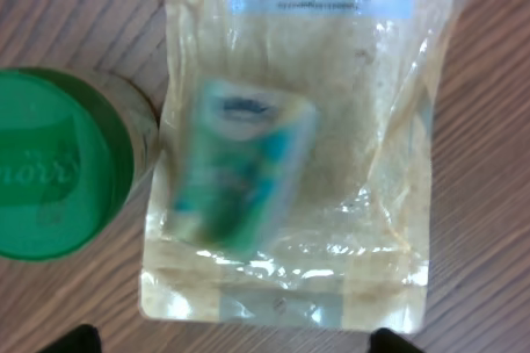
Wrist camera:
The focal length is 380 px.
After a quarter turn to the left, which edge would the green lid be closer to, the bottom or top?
bottom
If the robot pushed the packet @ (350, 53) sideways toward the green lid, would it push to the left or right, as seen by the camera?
left
